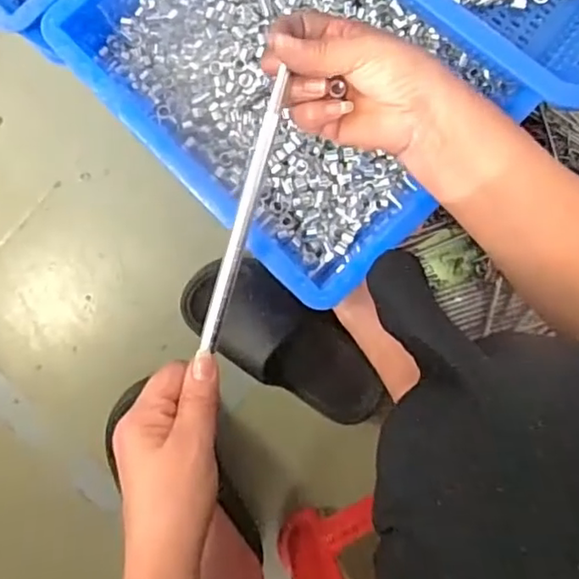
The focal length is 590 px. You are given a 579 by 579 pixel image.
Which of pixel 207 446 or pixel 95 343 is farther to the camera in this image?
pixel 95 343

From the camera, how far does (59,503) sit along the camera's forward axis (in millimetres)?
770

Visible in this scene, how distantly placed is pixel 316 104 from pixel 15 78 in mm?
528

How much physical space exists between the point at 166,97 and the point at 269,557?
0.542 meters

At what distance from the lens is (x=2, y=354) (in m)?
0.763

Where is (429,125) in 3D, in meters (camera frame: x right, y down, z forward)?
(0.087, -0.103, 0.355)

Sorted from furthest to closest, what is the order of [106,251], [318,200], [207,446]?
[106,251]
[318,200]
[207,446]

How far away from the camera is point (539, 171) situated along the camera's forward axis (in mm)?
343

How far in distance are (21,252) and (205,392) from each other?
1.523 feet

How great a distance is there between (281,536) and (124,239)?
39.7 cm

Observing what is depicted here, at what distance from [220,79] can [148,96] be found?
6.2 cm

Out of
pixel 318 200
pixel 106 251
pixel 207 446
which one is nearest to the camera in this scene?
pixel 207 446

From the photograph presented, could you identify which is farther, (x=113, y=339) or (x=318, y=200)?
(x=113, y=339)

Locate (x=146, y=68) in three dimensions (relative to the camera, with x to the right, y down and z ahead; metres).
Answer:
(-0.124, -0.191, 0.480)

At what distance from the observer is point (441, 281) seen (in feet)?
2.041

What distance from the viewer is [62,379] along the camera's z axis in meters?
0.767

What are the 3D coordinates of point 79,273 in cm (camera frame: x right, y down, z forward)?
(-26.4, -2.7, 75.5)

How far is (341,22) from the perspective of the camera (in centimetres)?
36.6

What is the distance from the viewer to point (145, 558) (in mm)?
368

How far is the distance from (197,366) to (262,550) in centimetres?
45.1

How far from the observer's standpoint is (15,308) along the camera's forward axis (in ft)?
2.483

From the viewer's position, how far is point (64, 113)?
2.332 feet
